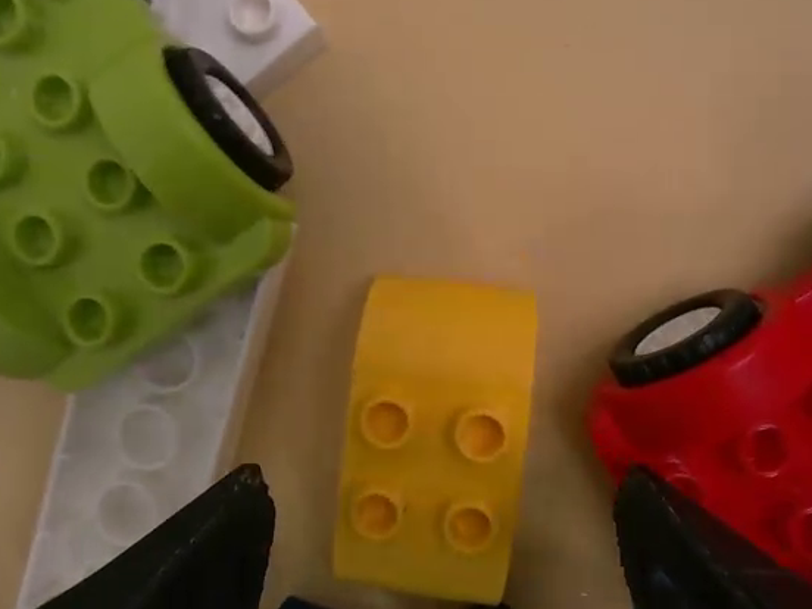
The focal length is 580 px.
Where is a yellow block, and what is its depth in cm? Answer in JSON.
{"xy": [443, 361], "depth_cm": 10.0}
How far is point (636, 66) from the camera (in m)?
0.114
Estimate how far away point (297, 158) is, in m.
0.120
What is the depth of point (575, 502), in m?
0.121
